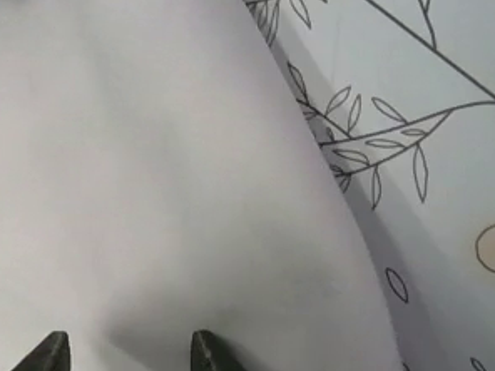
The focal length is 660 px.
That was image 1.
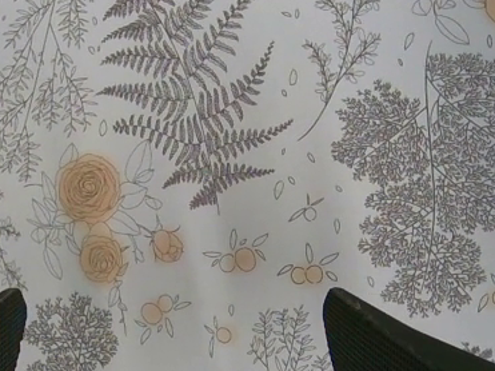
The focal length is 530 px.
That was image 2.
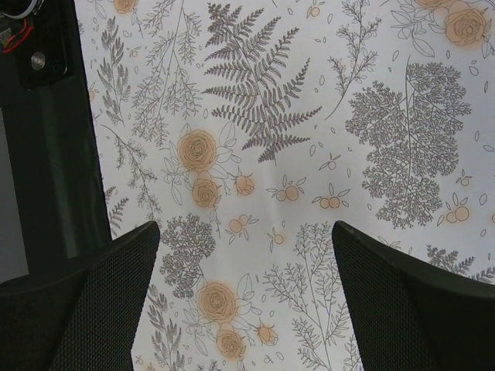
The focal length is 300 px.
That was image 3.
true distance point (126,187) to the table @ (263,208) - 14.6 cm
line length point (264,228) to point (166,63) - 18.5 cm
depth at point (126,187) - 31.4 cm
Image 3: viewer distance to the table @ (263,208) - 27.5 cm
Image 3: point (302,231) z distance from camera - 26.6 cm
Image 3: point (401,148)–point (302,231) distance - 10.5 cm
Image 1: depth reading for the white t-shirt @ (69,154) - 17.4 cm
